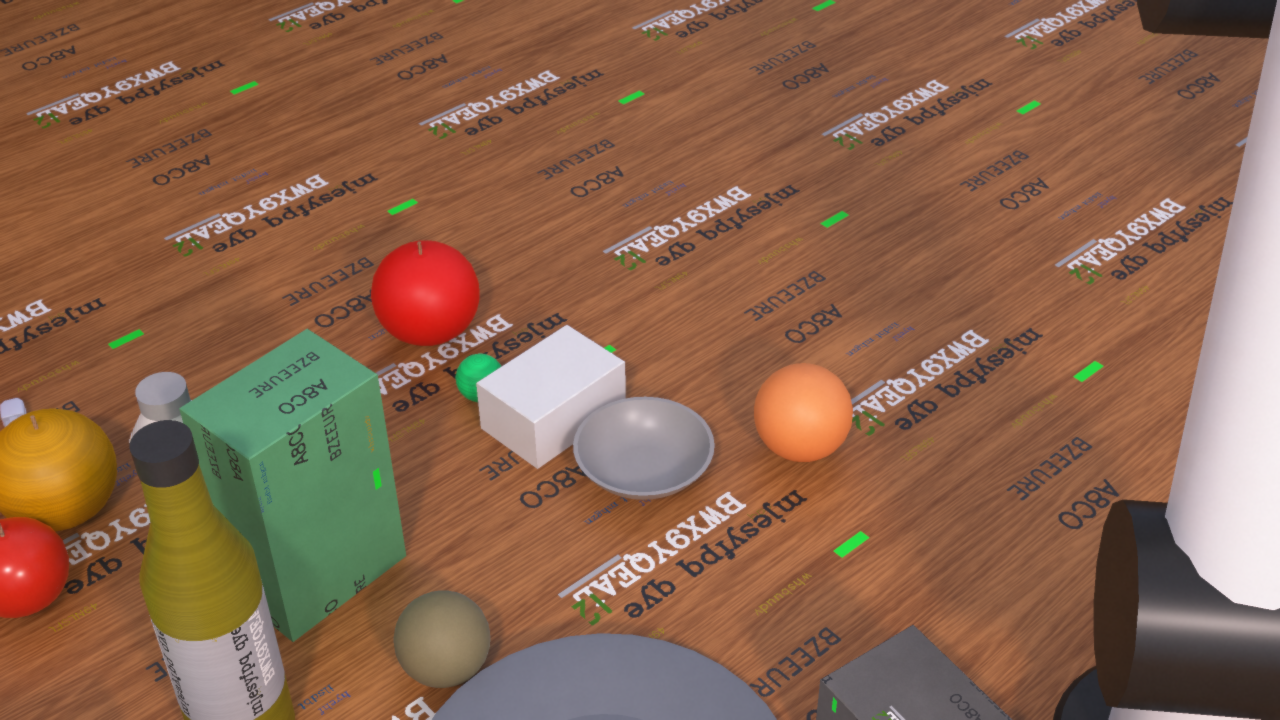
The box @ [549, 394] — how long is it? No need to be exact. 10 centimetres
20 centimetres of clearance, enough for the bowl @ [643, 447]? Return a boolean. True
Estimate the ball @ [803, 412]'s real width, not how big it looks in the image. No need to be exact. 6 centimetres
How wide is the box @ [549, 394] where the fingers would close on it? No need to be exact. 7 centimetres
